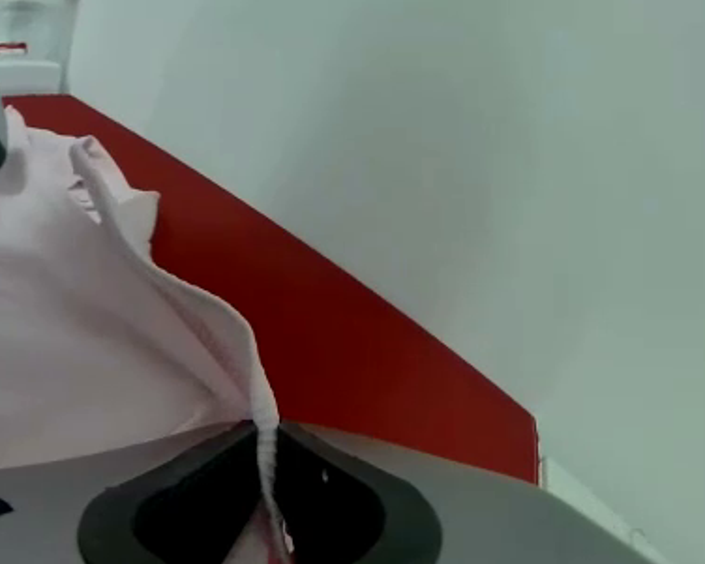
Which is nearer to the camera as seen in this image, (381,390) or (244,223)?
(381,390)

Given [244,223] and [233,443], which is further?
[244,223]

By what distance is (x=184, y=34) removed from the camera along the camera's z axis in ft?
0.937

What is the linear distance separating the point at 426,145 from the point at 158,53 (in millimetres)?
446

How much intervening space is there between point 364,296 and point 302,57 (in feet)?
0.830

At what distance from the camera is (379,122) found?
0.246m

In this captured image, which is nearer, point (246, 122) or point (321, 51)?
point (321, 51)

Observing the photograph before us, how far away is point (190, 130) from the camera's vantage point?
0.330 metres

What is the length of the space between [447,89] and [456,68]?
0.77 inches

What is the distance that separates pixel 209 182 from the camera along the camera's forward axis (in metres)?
0.325

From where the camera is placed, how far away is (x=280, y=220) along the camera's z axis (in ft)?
1.028

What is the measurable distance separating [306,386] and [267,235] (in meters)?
0.174

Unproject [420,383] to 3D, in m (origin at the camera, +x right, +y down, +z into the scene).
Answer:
(0.053, 0.074, 0.212)

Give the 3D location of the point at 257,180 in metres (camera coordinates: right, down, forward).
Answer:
(-0.107, -0.121, 0.311)

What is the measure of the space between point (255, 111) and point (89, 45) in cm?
64.7

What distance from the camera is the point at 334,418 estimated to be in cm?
15.2

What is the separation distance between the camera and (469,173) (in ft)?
0.762

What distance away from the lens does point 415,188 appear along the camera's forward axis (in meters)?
0.252

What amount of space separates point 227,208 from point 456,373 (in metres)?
0.281

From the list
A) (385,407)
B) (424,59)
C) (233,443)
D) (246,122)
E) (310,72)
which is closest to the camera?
(233,443)

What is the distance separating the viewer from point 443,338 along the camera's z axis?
27.6 cm

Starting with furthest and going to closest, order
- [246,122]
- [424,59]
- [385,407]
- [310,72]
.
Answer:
[246,122] → [310,72] → [424,59] → [385,407]

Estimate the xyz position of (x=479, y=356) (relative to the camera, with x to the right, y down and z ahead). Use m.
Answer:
(0.120, 0.068, 0.266)
